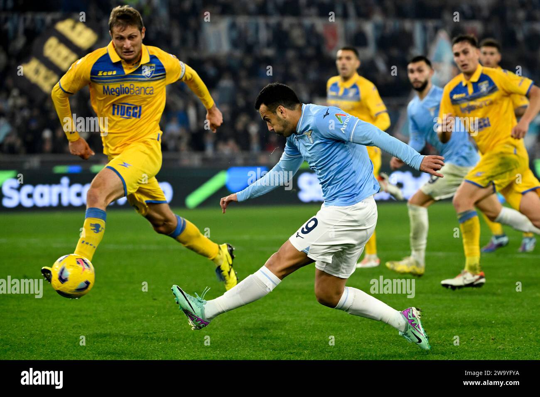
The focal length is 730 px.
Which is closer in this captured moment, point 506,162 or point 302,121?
point 302,121

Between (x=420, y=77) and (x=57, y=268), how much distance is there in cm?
500

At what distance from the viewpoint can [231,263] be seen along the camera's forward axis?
7.11 meters

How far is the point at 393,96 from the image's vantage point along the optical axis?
21.8m

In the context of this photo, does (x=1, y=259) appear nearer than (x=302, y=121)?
No

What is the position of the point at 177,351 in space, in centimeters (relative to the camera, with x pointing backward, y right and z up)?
(-493, -63, -103)

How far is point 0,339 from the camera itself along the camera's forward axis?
5336 millimetres

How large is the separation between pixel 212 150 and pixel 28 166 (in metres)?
5.34

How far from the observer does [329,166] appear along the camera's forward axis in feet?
16.0

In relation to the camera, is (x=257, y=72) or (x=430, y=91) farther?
(x=257, y=72)

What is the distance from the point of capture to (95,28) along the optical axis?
15.8 meters

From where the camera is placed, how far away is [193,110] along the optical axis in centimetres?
1952

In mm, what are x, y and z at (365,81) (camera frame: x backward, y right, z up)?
(-9164, 1199, 1470)

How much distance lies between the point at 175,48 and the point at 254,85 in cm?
249

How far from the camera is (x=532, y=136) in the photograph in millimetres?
20172

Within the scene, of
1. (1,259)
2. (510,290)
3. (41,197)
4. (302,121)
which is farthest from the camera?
(41,197)

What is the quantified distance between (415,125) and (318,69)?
13.8 m

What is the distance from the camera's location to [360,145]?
508cm

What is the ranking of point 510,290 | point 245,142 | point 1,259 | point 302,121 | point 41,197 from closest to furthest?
1. point 302,121
2. point 510,290
3. point 1,259
4. point 41,197
5. point 245,142

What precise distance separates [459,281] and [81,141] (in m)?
3.86

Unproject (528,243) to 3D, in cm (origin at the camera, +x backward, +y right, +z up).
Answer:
(-1015, 359, -63)

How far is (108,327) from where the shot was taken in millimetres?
5766

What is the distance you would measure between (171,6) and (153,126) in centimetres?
1656
